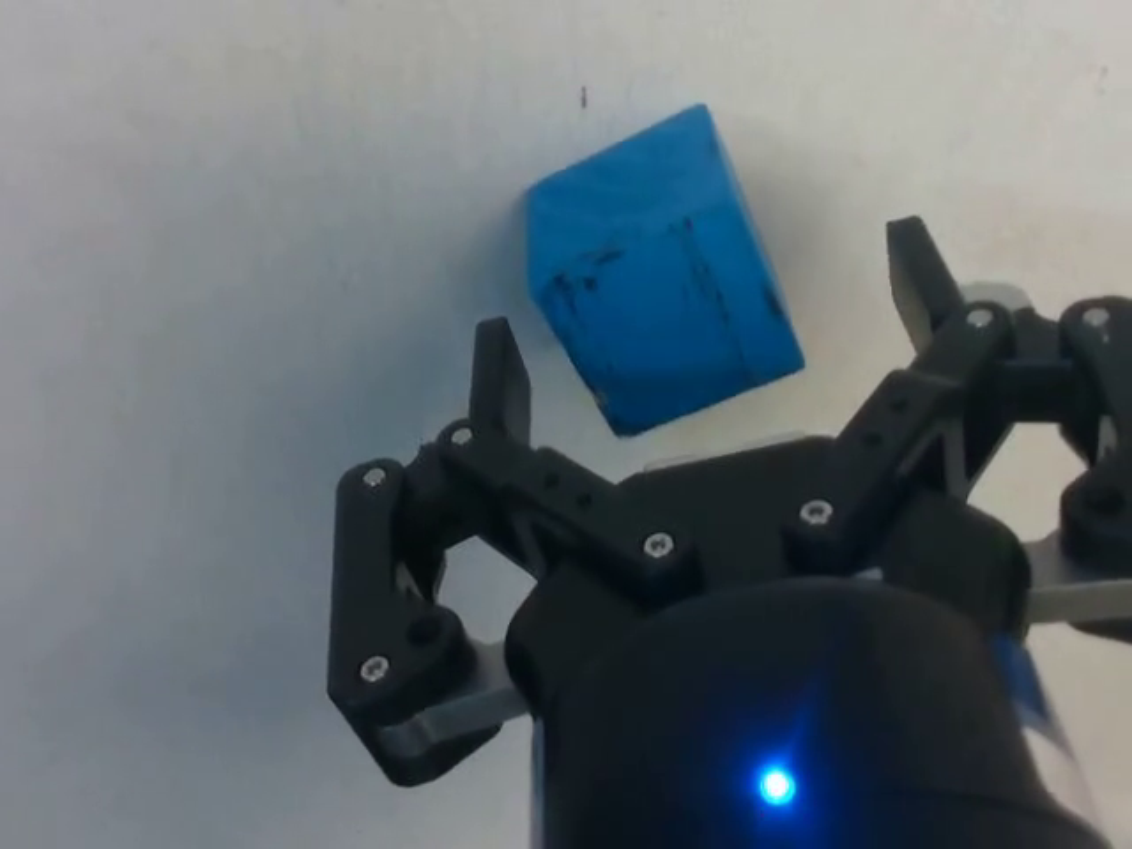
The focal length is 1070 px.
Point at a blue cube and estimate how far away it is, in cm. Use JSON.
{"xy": [660, 269], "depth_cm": 23.2}
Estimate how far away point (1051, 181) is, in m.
0.28
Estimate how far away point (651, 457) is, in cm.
33.3
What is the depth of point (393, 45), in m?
0.26
